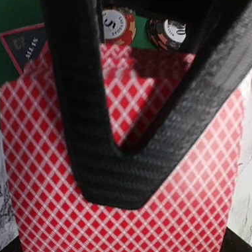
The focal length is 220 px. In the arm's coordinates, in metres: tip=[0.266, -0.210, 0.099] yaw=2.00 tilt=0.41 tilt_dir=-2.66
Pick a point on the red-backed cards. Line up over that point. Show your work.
Red-backed cards: pixel (126, 237)
Spot straight below the gripper: (128, 183)
Gap right in the picture ≈ 0.001 m
Gap up in the picture ≈ 0.022 m (measured parallel to the ground, though from here the point appears below the landing spot)
Picture right, in the arm's axes = (cos(yaw), sin(yaw)) = (cos(2.00), sin(2.00)) = (-0.416, 0.909)
Picture up, in the arm's axes = (-sin(yaw), cos(yaw)) = (-0.909, -0.416)
Move = gap right × picture right + gap up × picture up = 0.001 × (-0.416, 0.909) + 0.022 × (-0.909, -0.416) = (-0.020, -0.008) m
Goal = tip + move = (0.266, -0.210) + (-0.020, -0.008) = (0.246, -0.218) m
Distance to move = √((-0.020)² + (-0.008)²) = 0.022 m
Lined up to begin with (within 0.02 m)? 0.022 ≥ 0.02, so no
